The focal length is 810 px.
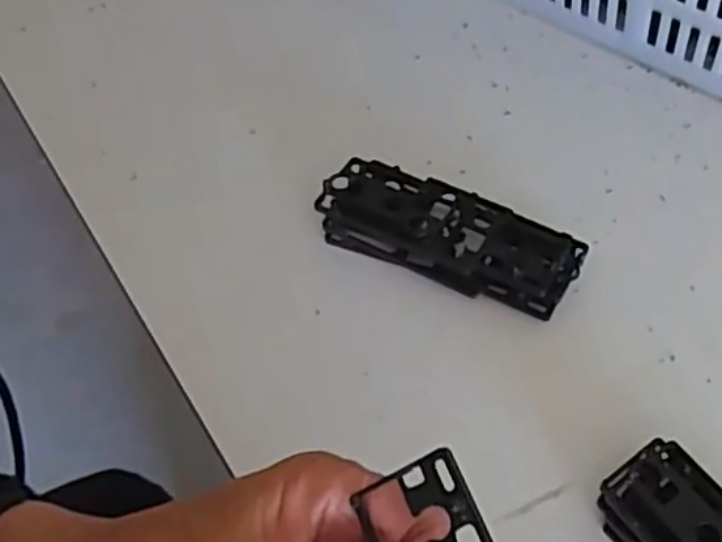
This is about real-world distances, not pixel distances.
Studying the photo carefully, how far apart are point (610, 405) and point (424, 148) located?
17.1 centimetres

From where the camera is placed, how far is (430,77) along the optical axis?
1.570 feet

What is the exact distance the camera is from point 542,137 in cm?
44.0

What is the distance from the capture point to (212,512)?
9.75 inches

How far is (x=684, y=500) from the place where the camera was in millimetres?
300

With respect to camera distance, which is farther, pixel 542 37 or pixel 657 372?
pixel 542 37

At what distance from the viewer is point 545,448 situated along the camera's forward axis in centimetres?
33.9

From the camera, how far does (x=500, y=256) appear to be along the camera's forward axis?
372 millimetres

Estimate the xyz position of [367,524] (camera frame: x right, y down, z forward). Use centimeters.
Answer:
(0.3, 7.6, 24.7)

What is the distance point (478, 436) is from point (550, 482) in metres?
0.036

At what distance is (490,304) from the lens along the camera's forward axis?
37.9cm

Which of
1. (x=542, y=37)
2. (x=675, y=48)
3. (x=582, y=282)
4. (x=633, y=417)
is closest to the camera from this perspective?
(x=633, y=417)

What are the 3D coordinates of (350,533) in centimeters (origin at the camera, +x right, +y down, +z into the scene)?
(-0.2, 7.9, 25.0)

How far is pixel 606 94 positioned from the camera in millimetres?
452

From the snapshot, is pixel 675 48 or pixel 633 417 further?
pixel 675 48

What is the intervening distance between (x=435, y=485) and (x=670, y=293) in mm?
198

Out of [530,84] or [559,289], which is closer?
[559,289]

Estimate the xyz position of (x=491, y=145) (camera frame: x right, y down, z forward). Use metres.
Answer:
(0.073, -0.070, 0.443)

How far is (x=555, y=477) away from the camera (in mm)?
331

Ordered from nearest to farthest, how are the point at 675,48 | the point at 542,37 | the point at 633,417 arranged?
the point at 633,417 < the point at 675,48 < the point at 542,37

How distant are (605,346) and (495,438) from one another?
68 millimetres

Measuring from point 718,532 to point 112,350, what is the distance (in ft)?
3.723

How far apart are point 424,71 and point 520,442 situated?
242 millimetres
